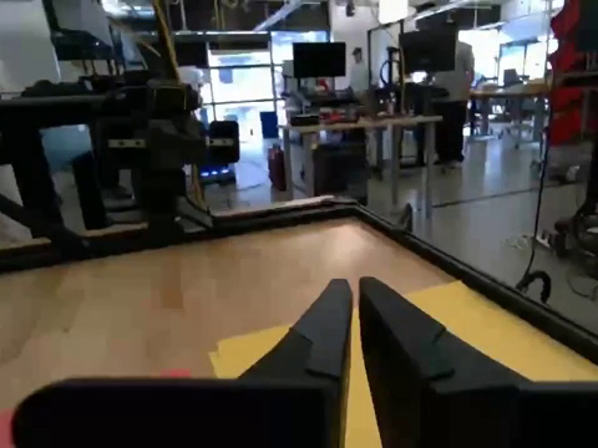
* **camera-nearest of the point at (221, 128) and the point at (110, 319):** The point at (110, 319).
* **measured depth of the point at (150, 265):** 25.7 in.
* **closest to lens, the point at (320, 234) or the point at (527, 331):** The point at (527, 331).
* **the point at (592, 256) depth (from camera):** 92.1 in.
* **direct distance the point at (527, 331)–the point at (592, 256):** 97.1 in.
* **range to the point at (172, 199):** 28.5 in.
* **Distance (the point at (172, 199), the point at (320, 234)):** 10.7 in.
